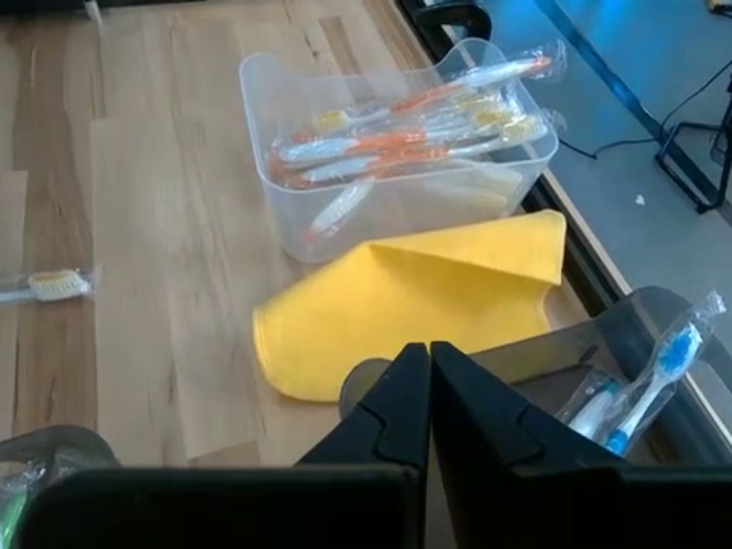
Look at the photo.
Q1. What's the distance to the spot at (87, 324) from the camera position? In cm, please.
A1. 31.4 centimeters

Q2. Please report the distance between the lens and the spot at (226, 500). In cm, please.
A2. 3.5 centimeters

Q3. Estimate the camera's range to the spot at (696, 147). In cm, please.
A3. 183.4 centimeters

Q4. Which is the more distant of the spot at (667, 121) and the spot at (612, 214)?
A4. The spot at (667, 121)

Q5. How far back from the lens is the spot at (49, 234)? In cm, please.
A5. 35.1 centimeters

